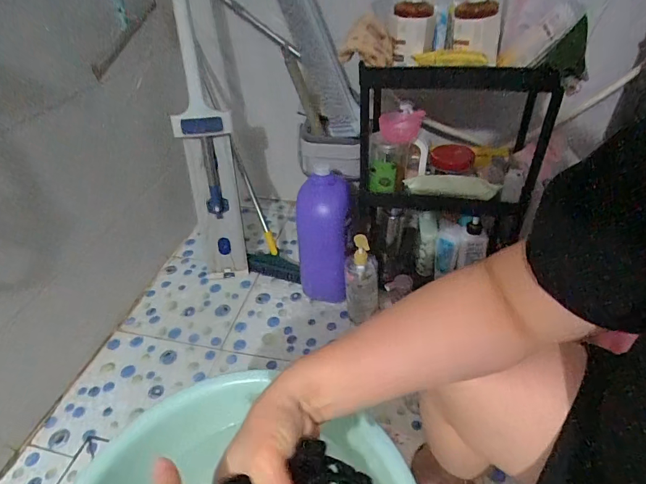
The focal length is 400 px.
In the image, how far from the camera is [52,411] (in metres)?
0.857

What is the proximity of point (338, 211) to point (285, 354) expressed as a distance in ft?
1.203

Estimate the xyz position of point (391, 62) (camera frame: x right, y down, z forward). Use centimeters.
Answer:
(13.7, -35.8, 79.1)

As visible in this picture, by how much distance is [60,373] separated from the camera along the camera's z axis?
896 millimetres

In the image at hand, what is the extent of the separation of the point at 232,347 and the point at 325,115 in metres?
0.642

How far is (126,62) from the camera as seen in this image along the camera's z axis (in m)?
0.897

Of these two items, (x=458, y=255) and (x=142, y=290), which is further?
(x=142, y=290)

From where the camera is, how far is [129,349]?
0.966 metres

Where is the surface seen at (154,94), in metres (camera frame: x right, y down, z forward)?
(-0.399, -0.348, 0.938)

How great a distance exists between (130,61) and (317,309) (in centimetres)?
73.9

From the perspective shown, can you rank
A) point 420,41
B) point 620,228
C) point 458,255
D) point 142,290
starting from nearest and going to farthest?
point 620,228 → point 420,41 → point 458,255 → point 142,290

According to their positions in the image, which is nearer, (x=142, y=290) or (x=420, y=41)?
(x=420, y=41)

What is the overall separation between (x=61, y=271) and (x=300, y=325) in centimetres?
60.2

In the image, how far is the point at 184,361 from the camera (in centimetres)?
94.4

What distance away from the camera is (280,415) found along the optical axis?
28.4 cm

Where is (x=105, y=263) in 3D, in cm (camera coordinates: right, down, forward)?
(-58.3, 5.9, 106.6)

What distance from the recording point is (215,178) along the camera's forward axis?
1009mm

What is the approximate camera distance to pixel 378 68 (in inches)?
30.74

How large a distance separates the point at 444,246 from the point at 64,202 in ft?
3.198

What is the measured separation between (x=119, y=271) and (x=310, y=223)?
561mm

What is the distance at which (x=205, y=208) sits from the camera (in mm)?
1059

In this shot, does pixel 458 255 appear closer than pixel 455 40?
No

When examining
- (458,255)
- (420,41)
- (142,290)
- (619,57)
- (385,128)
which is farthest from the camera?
(142,290)
